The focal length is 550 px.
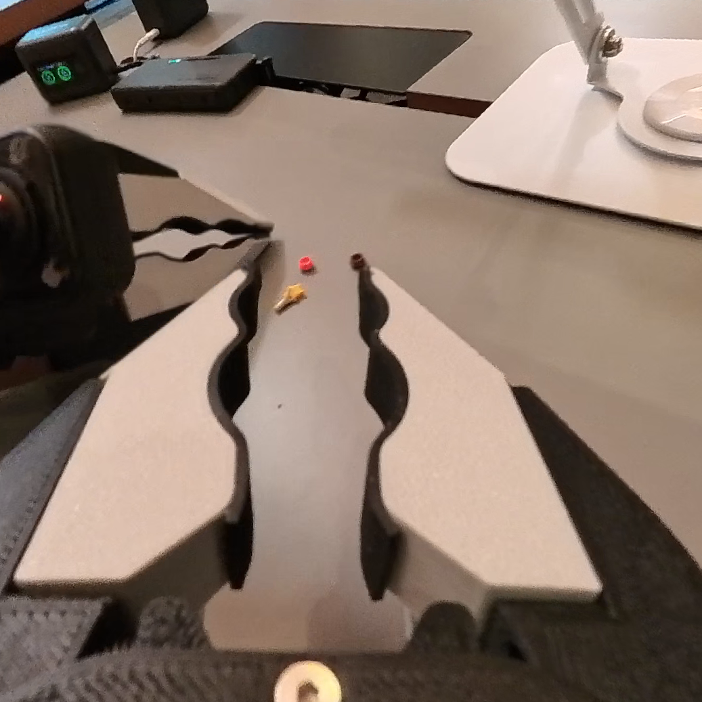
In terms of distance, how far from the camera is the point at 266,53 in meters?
0.486

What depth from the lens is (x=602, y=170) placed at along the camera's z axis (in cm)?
27.2

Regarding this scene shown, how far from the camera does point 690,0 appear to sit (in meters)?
0.371

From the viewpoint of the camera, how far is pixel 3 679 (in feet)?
0.177

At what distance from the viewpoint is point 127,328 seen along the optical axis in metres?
0.219

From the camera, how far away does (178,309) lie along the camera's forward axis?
0.778ft

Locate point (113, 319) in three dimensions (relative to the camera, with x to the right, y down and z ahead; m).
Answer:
(-0.098, -0.014, 0.214)

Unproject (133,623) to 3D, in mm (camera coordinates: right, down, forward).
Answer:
(-26, 32, 65)

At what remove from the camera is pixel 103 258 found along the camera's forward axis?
0.126m

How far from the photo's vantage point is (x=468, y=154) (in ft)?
1.001

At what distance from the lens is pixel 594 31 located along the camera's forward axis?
301 mm

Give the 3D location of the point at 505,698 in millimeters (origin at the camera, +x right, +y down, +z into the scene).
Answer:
(14, 31, 53)
